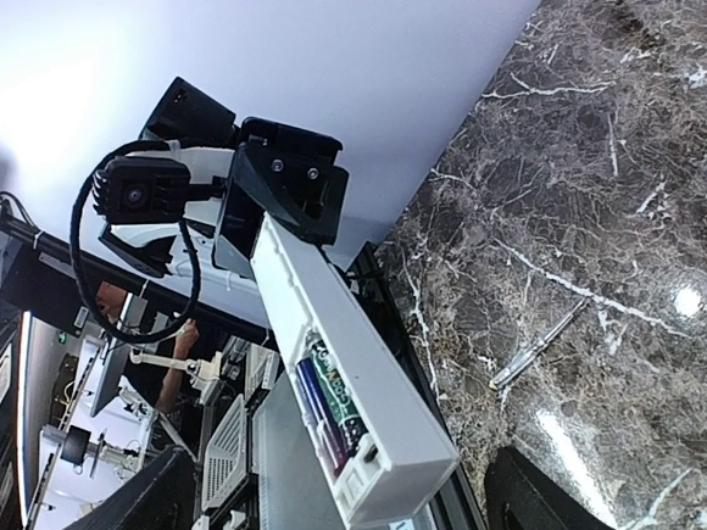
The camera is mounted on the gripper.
[request] Find the depth of the surface at x=120, y=185.
[reply] 19.4 centimetres.
[request] Find the depth of the surface at x=367, y=508.
[reply] 9.0 centimetres.
[request] Find the depth of the surface at x=212, y=402.
[reply] 138.4 centimetres.
[request] Find the depth of the surface at x=254, y=173.
[reply] 21.1 centimetres.
[request] Find the depth of the surface at x=645, y=130.
[reply] 33.7 centimetres.
